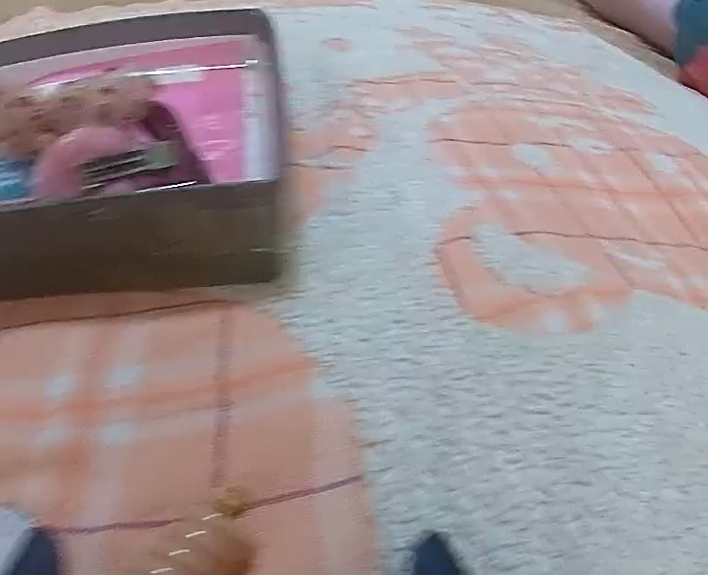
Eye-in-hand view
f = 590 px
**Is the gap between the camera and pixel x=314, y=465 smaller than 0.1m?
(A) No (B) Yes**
(A) No

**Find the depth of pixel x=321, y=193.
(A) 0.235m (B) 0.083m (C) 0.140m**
(A) 0.235m

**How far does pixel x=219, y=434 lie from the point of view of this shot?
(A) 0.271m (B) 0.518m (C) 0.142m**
(C) 0.142m

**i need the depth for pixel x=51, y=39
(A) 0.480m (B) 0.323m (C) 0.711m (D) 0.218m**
(B) 0.323m

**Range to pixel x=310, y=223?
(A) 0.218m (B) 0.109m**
(A) 0.218m

